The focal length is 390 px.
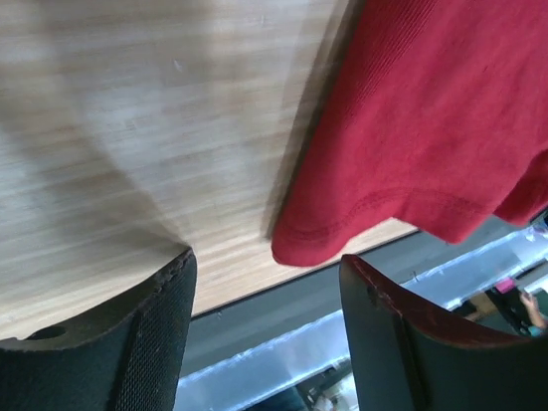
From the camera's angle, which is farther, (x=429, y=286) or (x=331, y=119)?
(x=429, y=286)

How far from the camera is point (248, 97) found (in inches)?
3.73

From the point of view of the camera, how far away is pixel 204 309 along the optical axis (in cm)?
20.7

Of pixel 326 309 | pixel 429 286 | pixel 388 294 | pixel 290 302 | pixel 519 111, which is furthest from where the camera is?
pixel 429 286

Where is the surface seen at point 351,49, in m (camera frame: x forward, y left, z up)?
(0.093, -0.019, 0.037)

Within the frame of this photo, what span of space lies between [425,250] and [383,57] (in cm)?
24.2

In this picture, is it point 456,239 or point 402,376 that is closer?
point 402,376

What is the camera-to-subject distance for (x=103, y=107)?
0.261 feet

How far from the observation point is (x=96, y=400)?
0.064m

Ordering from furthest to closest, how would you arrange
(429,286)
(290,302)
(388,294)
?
(429,286)
(290,302)
(388,294)

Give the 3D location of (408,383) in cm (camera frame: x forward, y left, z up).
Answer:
(7.4, -2.6, -3.4)

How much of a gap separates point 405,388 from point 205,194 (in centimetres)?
7.6

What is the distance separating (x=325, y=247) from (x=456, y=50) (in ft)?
0.281

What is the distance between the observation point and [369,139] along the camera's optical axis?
0.120 m

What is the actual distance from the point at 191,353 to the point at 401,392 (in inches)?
7.71

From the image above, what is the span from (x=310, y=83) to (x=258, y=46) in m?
0.021

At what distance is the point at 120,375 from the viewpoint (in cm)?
7.3

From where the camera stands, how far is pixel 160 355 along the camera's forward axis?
0.100 m

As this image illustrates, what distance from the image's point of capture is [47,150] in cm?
8.2

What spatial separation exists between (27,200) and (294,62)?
0.070 meters

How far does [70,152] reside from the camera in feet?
0.279

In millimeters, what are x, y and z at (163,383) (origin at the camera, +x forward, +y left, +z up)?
(102, 29, -47)
